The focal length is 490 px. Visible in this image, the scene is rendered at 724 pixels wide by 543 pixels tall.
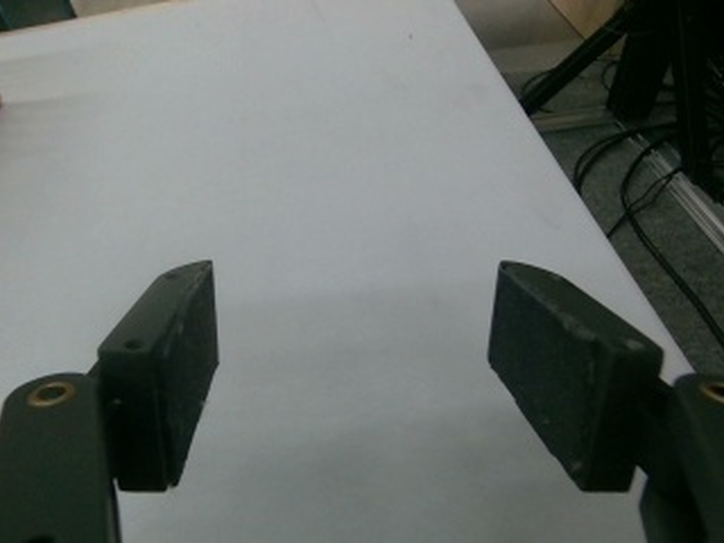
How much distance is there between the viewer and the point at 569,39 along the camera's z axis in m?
1.68

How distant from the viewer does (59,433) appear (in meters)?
0.06

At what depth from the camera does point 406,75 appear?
0.25 metres

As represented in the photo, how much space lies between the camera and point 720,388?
0.226ft

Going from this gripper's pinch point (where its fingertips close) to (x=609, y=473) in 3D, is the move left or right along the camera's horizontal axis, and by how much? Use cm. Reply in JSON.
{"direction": "right", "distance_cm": 3.7}

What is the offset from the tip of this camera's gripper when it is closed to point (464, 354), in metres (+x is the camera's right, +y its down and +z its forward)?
(0.030, 0.017, 0.028)

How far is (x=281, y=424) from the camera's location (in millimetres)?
131

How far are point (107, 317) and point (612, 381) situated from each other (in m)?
0.15

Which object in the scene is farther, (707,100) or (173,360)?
(707,100)

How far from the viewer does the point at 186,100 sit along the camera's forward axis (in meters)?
0.26

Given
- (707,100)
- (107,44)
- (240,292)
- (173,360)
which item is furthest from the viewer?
(707,100)

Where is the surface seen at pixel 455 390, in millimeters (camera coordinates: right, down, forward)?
(25, 32, 134)

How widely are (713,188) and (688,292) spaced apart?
0.28 metres

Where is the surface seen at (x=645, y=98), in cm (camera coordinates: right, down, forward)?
(70.1, -43.0, 128.5)

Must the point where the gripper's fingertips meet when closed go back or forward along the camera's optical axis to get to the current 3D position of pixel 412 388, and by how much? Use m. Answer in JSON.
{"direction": "forward", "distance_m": 0.022}

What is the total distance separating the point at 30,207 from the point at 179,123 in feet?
0.26

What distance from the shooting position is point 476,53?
258 mm

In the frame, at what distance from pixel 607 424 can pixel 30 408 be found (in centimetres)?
7.8

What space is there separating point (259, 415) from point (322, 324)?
3.4 cm

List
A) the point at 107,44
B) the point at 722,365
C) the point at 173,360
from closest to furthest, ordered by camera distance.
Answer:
the point at 173,360 < the point at 107,44 < the point at 722,365

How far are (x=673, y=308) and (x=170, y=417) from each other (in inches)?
43.58

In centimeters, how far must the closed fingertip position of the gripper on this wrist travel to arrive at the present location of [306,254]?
6.3

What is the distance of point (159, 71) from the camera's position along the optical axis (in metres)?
0.28

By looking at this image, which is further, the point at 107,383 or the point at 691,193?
the point at 691,193

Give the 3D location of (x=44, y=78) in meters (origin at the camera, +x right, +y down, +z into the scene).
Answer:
(-0.204, -0.124, 0.296)

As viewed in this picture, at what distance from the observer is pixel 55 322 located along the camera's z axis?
16.1 cm
